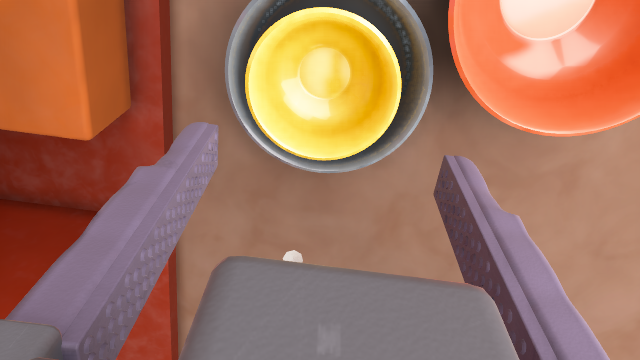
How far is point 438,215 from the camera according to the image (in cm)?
30.7

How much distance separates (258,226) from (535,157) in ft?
0.606

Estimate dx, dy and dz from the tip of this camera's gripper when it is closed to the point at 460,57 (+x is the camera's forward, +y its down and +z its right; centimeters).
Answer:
(3.5, -4.7, 5.9)

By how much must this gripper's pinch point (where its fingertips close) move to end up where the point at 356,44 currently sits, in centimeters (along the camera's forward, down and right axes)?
(7.0, -6.3, 1.6)

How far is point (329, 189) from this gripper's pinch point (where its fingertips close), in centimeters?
13.4

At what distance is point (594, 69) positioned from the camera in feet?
0.782

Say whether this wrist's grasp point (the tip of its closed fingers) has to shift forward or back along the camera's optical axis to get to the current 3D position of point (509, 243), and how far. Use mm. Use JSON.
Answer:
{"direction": "back", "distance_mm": 51}

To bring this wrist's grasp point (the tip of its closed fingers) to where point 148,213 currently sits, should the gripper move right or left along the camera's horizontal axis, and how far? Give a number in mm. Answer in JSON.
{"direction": "left", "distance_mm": 44}

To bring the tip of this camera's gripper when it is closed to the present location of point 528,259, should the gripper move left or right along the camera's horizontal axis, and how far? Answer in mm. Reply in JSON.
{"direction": "right", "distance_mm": 48}

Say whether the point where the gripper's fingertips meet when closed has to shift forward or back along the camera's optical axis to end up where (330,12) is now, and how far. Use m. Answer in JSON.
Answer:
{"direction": "forward", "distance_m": 0.038}

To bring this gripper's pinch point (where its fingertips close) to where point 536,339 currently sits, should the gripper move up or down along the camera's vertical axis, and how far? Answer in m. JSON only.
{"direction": "down", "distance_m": 0.038}

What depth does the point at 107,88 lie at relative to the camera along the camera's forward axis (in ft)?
2.221

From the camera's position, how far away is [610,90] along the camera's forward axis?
0.746 ft

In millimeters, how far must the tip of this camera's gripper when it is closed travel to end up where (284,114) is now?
91

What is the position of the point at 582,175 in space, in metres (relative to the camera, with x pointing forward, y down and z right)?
(0.289, -0.003, 0.165)

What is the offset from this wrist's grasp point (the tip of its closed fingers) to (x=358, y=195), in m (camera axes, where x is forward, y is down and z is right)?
(0.134, 0.017, 0.022)

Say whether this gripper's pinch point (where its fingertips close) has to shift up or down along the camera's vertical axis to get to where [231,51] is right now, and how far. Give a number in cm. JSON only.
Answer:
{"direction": "up", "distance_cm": 5.3}

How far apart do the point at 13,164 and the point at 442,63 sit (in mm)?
859

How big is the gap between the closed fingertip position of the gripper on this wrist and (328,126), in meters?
0.091

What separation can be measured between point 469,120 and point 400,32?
76 millimetres
